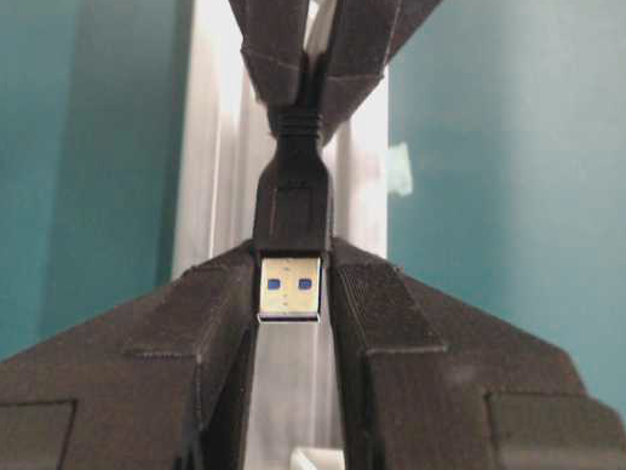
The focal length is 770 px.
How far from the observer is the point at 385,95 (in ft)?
0.778

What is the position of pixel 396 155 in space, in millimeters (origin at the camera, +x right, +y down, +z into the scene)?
(27, -26, 249)

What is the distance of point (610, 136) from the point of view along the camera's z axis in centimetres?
25.3

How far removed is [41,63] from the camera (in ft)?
0.833

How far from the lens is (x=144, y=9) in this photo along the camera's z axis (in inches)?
10.20

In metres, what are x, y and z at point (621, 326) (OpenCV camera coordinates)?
(0.096, 0.028, 0.239)

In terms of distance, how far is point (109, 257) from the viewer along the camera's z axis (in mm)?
240

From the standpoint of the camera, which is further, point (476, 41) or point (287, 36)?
point (476, 41)

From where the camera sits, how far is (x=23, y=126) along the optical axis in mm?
249

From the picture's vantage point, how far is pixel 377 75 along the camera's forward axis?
6.43 inches

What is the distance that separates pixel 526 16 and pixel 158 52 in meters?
0.125

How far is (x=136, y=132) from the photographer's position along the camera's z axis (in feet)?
0.817

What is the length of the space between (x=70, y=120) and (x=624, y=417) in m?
0.196

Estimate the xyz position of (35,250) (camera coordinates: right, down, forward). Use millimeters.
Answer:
(-86, 5, 240)

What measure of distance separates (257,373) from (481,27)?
0.138m

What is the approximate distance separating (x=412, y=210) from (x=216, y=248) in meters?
0.064

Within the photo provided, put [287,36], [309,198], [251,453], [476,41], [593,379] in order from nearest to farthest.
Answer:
[287,36]
[309,198]
[251,453]
[593,379]
[476,41]

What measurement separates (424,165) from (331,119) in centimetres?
8.6

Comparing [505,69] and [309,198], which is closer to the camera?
[309,198]

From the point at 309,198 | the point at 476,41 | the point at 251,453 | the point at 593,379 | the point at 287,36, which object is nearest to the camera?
the point at 287,36

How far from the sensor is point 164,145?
0.815ft

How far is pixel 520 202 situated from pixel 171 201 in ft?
0.365
